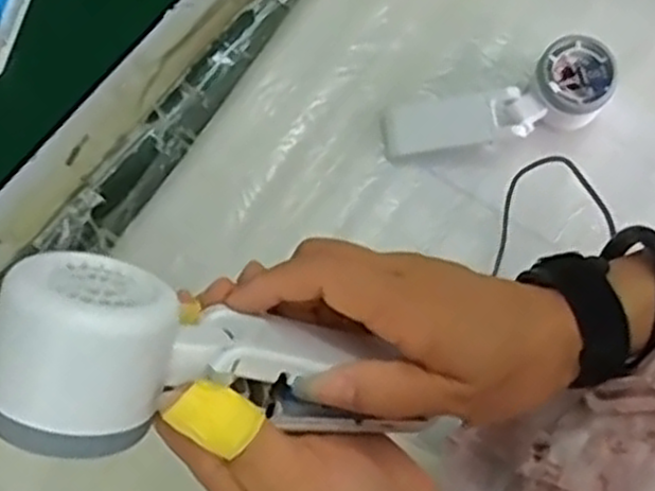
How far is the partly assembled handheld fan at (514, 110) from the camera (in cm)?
60.6
